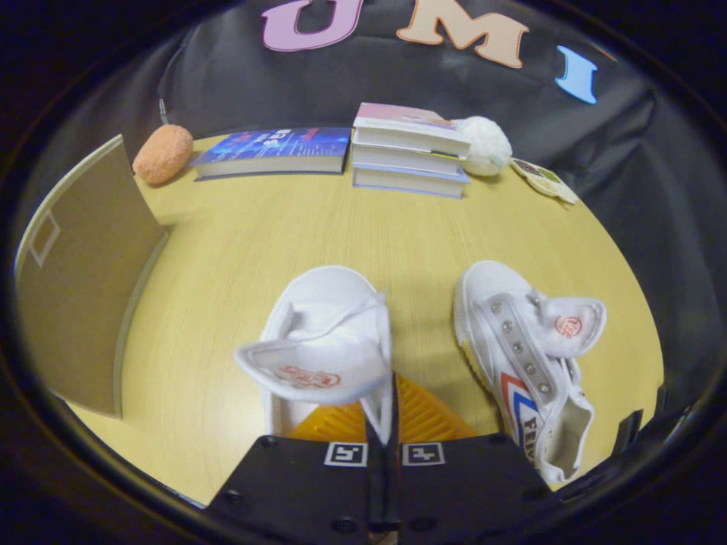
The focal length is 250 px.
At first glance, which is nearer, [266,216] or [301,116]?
[266,216]

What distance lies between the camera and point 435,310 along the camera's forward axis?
22.2cm

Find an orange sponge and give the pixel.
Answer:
(163,154)

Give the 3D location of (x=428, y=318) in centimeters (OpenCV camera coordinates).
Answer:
(5.8, 4.7, 21.5)

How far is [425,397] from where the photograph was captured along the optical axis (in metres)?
0.110

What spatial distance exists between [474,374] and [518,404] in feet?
0.219

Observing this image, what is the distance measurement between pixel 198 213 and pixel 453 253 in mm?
337

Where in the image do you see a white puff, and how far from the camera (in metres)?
(484, 145), 0.331 metres

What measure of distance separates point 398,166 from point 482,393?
332 millimetres

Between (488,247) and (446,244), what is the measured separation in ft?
0.198

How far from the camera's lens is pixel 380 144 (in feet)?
0.961

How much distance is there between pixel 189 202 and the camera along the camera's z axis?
11.51 inches

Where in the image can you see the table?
(220, 250)

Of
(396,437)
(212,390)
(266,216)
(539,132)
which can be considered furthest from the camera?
(539,132)

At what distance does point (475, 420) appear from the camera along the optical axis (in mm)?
153

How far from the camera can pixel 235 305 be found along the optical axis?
201 mm

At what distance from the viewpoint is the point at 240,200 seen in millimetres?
299

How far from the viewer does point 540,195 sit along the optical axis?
16.22 inches

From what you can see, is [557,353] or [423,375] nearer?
[557,353]

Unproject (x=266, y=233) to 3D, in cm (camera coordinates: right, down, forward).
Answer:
(-11.0, -5.1, 26.2)
